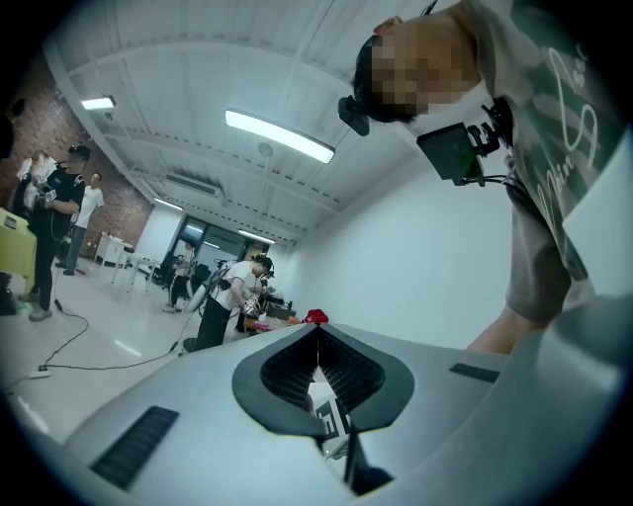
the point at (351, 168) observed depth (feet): 6.3
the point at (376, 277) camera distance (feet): 4.5
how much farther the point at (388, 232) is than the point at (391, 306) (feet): 1.1
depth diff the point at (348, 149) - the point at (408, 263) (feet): 1.9
